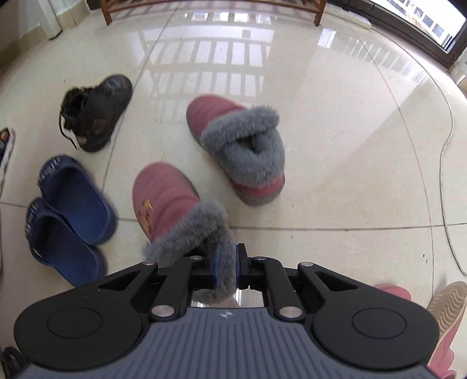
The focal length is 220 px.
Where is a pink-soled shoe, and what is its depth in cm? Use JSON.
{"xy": [242, 138], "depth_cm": 22.6}
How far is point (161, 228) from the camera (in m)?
0.199
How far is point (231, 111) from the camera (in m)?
0.228
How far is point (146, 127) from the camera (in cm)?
33.2
